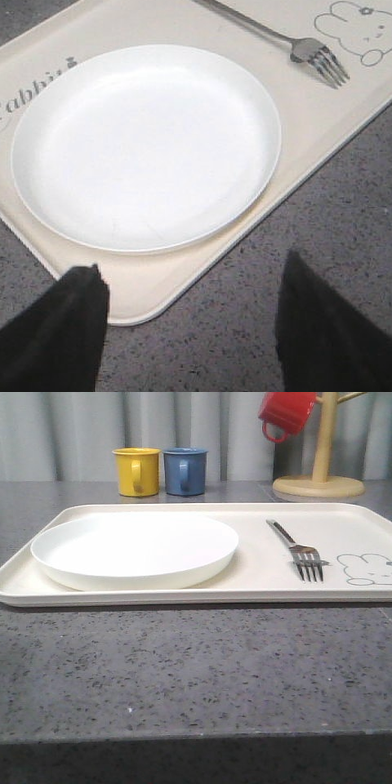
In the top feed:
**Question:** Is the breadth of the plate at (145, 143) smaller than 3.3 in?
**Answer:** No.

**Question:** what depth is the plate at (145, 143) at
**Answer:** Approximately 15.3 in.

